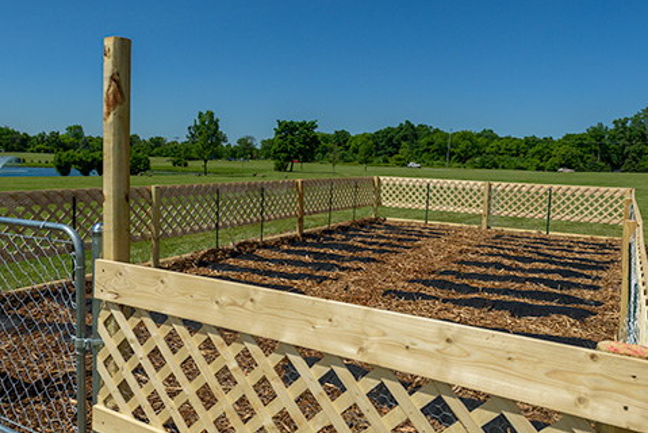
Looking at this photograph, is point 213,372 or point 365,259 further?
point 365,259

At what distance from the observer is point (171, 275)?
7.20 feet

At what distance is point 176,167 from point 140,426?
62228mm

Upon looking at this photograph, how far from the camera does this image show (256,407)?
2.07m

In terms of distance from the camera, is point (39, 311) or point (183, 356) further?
point (39, 311)

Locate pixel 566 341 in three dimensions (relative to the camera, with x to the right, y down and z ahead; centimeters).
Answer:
(238, 124, 563)

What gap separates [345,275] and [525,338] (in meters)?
6.60

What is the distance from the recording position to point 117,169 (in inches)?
96.3

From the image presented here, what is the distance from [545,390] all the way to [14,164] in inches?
2711

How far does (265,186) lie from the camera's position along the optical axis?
1052cm

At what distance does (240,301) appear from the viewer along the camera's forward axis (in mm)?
2032

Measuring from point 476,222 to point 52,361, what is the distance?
523 inches

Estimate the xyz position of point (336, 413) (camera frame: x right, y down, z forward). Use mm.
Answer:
(38, 676, 1886)

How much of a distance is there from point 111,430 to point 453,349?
1.65 m

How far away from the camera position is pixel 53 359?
409 centimetres

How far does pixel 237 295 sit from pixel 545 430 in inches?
42.8

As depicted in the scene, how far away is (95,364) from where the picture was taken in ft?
7.98

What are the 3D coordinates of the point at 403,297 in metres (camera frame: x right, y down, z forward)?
(0.98, 1.01, 6.98)

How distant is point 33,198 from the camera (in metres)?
6.47

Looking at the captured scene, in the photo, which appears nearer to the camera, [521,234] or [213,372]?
[213,372]

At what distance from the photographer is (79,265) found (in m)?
2.44

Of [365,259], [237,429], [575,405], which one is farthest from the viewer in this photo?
[365,259]

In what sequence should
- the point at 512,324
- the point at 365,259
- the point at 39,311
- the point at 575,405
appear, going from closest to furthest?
the point at 575,405, the point at 39,311, the point at 512,324, the point at 365,259
